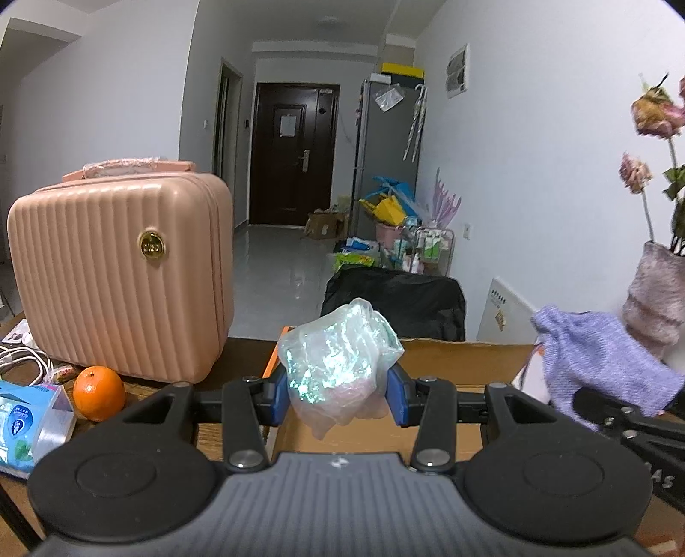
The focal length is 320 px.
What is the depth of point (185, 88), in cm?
196.5
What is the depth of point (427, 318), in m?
1.113
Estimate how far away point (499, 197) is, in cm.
133.1
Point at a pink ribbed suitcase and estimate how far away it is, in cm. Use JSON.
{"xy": [122, 264], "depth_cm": 26.3}
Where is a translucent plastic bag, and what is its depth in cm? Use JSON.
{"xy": [338, 358], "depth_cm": 13.1}
